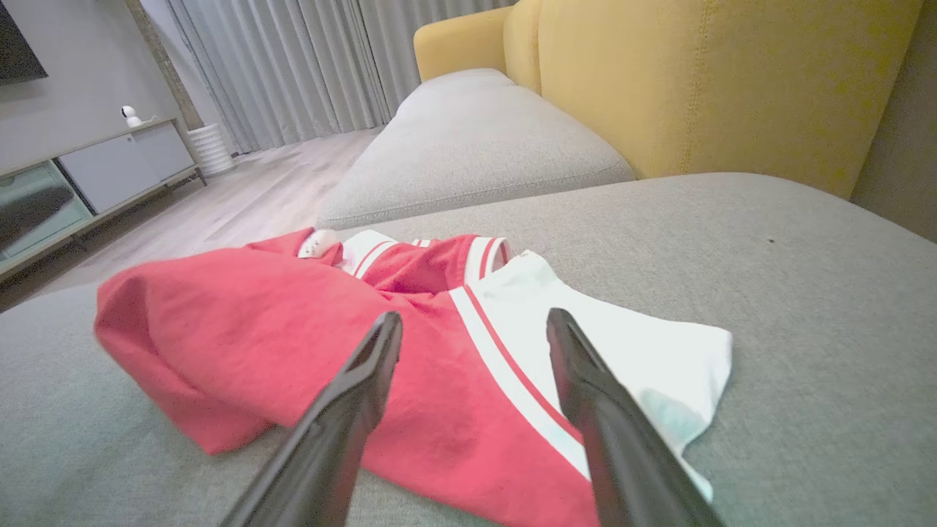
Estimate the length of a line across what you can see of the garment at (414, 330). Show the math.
True span ~ 13.9 cm
Opposite edges: (379, 475), (436, 240)
Span in the image = sqrt((436 - 379)**2 + (475 - 240)**2) = 242 px
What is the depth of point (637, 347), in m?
0.20
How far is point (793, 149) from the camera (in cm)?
48.2
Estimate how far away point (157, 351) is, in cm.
19.0
